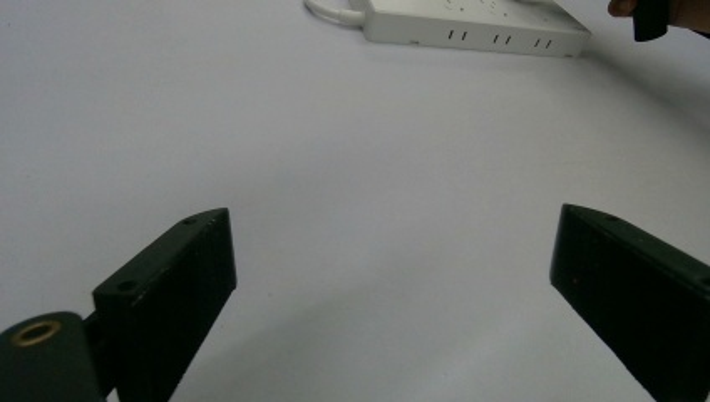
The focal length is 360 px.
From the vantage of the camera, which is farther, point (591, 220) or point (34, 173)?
point (34, 173)

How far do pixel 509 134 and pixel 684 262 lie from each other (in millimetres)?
194

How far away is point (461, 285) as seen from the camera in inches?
6.42

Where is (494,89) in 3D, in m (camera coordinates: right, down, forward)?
(0.109, -0.087, 0.283)

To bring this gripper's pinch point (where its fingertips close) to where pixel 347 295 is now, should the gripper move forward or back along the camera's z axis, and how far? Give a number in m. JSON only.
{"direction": "forward", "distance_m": 0.037}

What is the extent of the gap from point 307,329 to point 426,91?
19.2 cm

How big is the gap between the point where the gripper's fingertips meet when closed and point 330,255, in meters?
0.054

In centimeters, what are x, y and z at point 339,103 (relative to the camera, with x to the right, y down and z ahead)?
(-1.0, -6.4, 23.5)

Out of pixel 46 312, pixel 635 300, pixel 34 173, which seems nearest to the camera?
pixel 635 300

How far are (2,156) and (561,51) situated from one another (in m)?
0.415

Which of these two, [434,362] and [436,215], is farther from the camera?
[436,215]

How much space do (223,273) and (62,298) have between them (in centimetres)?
8.4

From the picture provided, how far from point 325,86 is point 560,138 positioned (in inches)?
6.61

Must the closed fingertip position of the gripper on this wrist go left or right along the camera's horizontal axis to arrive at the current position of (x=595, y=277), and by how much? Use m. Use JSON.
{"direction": "right", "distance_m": 0.044}

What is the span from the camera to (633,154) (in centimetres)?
25.8

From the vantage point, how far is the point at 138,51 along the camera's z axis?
23.2 centimetres

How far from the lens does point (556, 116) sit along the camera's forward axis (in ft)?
0.900

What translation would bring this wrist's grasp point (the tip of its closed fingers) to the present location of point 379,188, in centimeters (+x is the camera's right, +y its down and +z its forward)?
(0.3, -1.4, 7.9)

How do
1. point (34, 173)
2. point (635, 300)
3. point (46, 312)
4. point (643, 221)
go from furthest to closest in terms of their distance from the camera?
point (643, 221), point (34, 173), point (46, 312), point (635, 300)

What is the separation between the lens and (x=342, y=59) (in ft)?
0.886

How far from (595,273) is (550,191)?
0.494ft

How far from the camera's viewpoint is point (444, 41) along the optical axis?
0.309 metres

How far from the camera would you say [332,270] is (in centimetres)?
15.6

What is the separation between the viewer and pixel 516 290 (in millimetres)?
167

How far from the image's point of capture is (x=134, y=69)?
220mm

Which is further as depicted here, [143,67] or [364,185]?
[143,67]

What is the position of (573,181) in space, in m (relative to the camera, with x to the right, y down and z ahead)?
(0.137, -0.012, 0.226)
